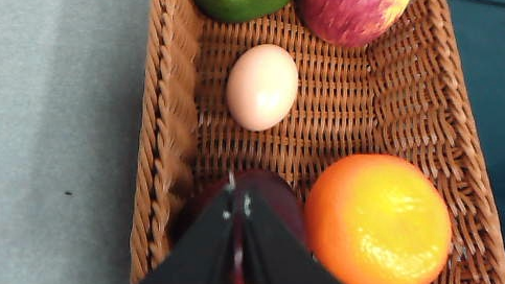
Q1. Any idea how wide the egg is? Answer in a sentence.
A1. I'd put it at 0.044 metres.

